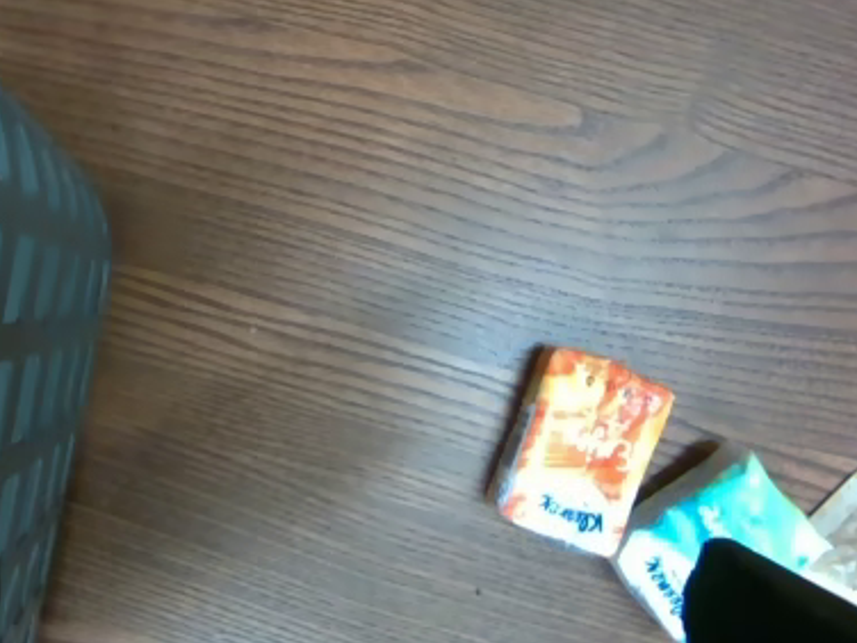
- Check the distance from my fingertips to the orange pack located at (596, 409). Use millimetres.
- 237 millimetres.
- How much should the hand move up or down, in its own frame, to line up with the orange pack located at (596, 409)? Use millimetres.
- Down 99 millimetres.
